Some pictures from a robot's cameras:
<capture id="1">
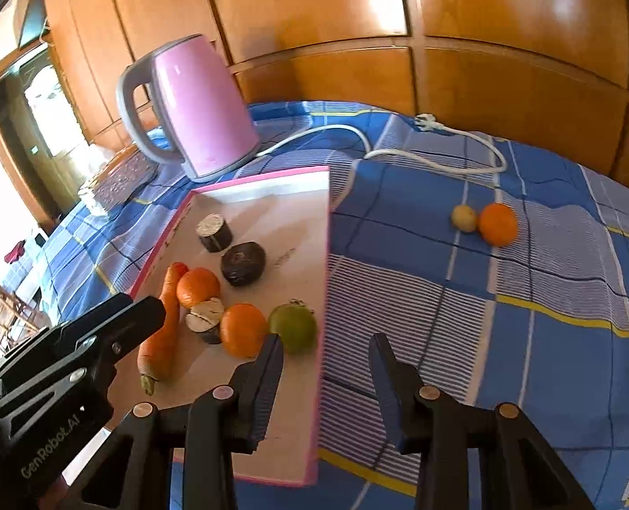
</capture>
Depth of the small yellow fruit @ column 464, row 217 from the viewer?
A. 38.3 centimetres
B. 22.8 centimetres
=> B
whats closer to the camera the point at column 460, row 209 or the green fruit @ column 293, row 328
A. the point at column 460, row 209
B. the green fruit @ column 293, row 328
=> B
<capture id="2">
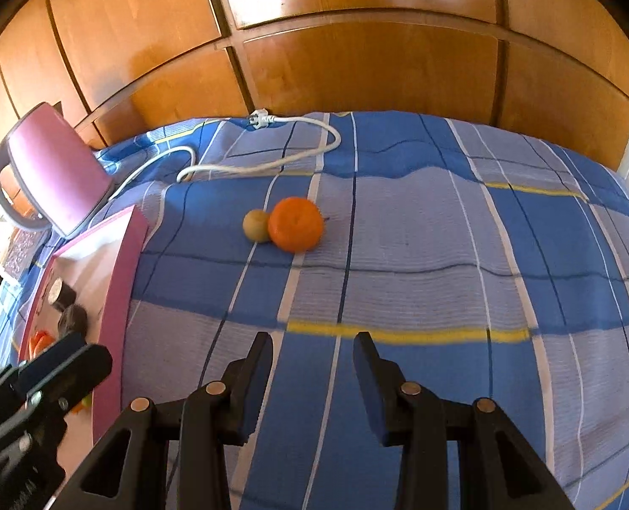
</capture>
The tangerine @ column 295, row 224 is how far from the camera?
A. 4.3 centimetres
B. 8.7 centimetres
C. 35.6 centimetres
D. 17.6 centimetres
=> D
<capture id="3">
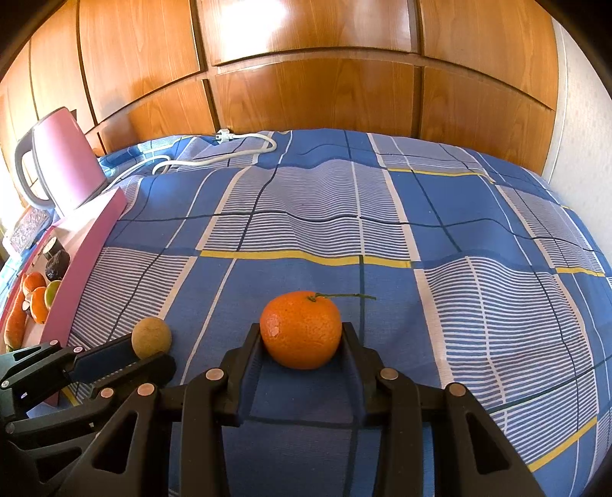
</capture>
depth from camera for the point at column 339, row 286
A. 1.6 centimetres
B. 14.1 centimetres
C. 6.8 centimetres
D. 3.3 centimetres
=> B
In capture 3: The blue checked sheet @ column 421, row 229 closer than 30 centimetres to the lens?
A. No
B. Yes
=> B
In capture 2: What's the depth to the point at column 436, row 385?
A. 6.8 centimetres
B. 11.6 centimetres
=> B
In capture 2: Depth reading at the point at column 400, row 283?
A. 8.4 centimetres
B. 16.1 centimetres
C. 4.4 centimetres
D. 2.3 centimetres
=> B
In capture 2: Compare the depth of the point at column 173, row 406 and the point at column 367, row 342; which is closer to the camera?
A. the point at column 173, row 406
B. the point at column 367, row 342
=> A
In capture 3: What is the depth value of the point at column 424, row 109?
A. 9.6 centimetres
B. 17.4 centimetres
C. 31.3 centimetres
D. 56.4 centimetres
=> C
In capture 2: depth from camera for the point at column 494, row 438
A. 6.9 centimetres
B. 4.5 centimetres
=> B
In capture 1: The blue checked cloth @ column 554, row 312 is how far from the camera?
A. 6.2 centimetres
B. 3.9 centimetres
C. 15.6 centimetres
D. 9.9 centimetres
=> C
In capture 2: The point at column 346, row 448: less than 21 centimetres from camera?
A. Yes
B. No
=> A
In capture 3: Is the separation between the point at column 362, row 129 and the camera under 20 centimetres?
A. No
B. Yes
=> A
